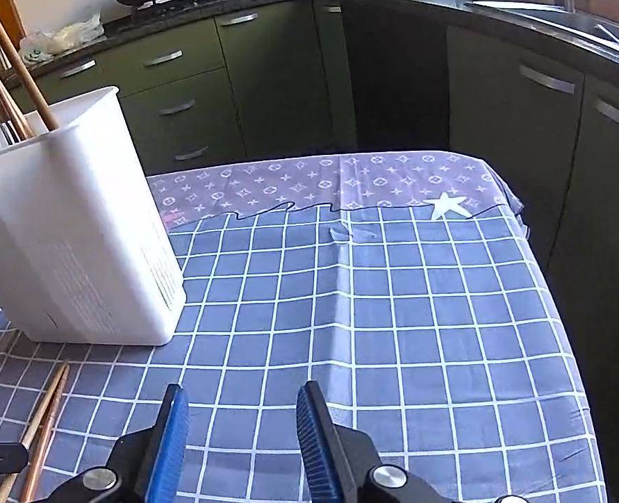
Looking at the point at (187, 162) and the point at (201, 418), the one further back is the point at (187, 162).
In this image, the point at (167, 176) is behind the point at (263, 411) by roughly 24 cm.
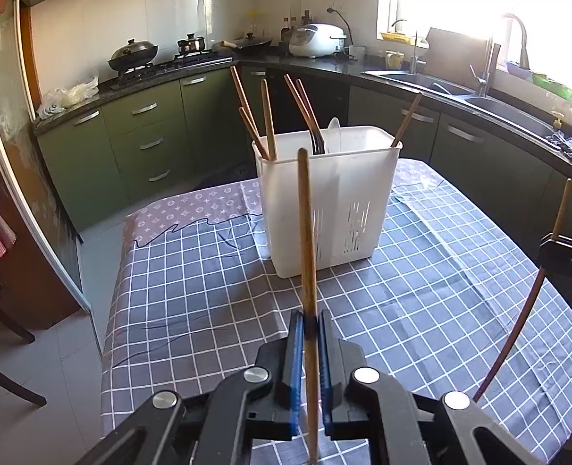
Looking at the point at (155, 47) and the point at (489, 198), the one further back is the point at (155, 47).
